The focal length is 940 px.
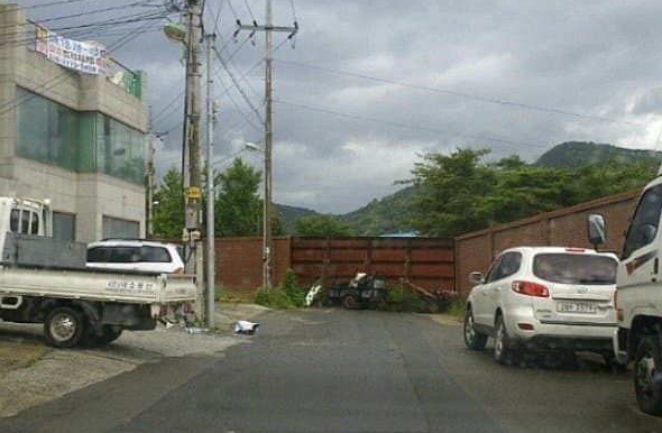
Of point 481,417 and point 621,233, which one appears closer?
point 481,417

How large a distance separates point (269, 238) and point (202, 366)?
2229 cm

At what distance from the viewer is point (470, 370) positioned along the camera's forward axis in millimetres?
12799

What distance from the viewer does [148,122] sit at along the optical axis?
41.0m

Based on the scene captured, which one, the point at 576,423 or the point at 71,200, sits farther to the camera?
the point at 71,200

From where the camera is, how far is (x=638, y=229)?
959cm

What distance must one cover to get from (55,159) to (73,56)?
3667 millimetres

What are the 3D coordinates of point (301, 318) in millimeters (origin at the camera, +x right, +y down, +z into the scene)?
(-841, 2876, 26606)

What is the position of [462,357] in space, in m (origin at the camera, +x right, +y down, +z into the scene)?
(2.08, 2.22, 14.80)

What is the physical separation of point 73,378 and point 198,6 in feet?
37.5

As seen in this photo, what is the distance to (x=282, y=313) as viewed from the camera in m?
28.6

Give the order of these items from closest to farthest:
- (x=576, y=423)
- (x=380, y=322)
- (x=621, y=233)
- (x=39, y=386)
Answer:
(x=576, y=423)
(x=39, y=386)
(x=621, y=233)
(x=380, y=322)

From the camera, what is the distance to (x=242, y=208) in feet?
213

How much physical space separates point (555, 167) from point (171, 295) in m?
34.5

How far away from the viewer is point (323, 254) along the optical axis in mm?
35420

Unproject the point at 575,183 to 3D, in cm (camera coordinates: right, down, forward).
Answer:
(1135, -154, 4350)

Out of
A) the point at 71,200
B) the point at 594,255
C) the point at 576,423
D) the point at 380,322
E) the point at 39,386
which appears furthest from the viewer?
the point at 71,200

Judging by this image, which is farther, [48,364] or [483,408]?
[48,364]

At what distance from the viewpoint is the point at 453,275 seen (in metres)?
34.1

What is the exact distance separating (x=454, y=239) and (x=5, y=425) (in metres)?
26.9

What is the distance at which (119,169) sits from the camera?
36.1 m

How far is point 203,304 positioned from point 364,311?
11.2m

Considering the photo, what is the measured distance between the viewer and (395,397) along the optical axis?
10.2 meters
